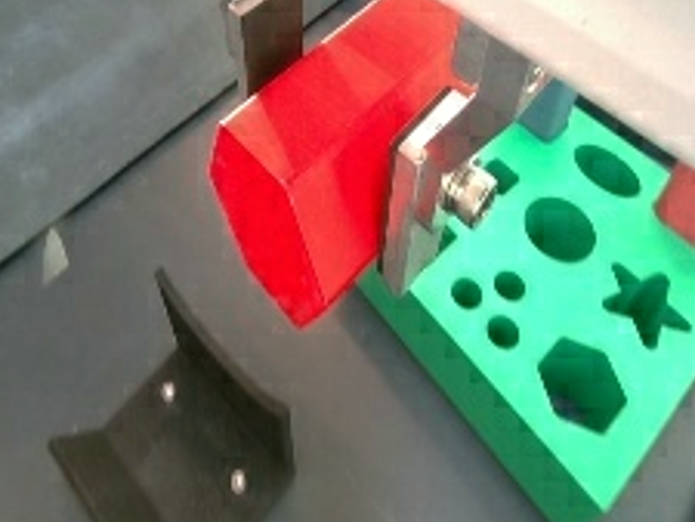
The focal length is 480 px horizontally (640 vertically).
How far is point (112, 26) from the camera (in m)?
0.478
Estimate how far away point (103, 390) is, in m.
0.366
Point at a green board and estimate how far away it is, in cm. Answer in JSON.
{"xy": [569, 325], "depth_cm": 32.5}
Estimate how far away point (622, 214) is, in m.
0.372
